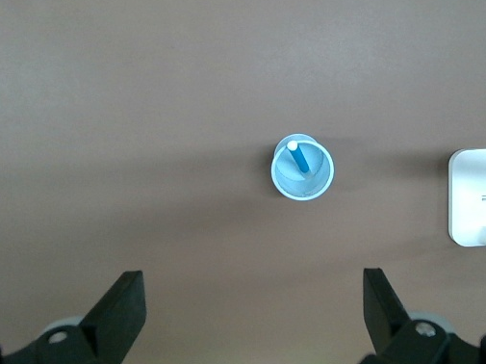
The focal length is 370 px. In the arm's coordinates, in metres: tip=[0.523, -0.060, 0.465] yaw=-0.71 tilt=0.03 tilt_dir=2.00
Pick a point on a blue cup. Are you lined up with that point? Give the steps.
Blue cup: at (302, 167)
Where the gripper would land: (275, 154)
Gap right in the image ≈ 0.043 m
Gap up in the image ≈ -0.029 m
Image right, in the arm's axes = (cos(yaw), sin(yaw)) = (cos(-0.71), sin(-0.71)) = (0.758, -0.652)
Image up, in the arm's axes = (-sin(yaw), cos(yaw)) = (0.652, 0.758)
Move = gap right * image right + gap up * image up = 0.043 * (0.758, -0.652) + (-0.029) * (0.652, 0.758) = (0.014, -0.050) m
Target = tip + move = (0.523, -0.060) + (0.014, -0.050) = (0.537, -0.110) m
Distance to move = sqrt(0.014^2 + (-0.050)^2) = 0.052 m
Lined up (within 0.02 m)? 0.052 >= 0.02, so no
